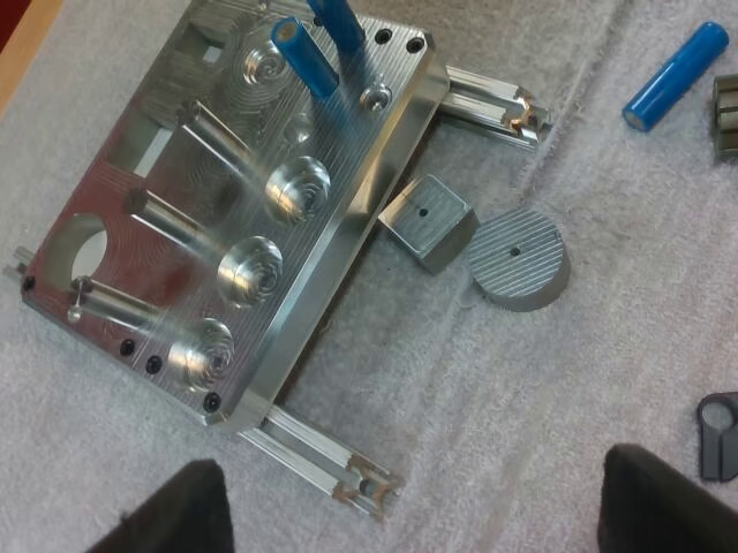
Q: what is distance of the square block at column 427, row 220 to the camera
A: About 38.8 cm
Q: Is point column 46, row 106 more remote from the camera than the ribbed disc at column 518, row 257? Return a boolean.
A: True
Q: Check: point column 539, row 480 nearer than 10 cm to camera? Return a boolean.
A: False
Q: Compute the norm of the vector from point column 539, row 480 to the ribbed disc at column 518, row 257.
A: About 11.3 cm
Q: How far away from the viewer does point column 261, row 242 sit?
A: About 39.0 cm
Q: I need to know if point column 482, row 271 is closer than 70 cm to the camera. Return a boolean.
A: True
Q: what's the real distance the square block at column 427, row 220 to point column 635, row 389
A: About 13.9 cm
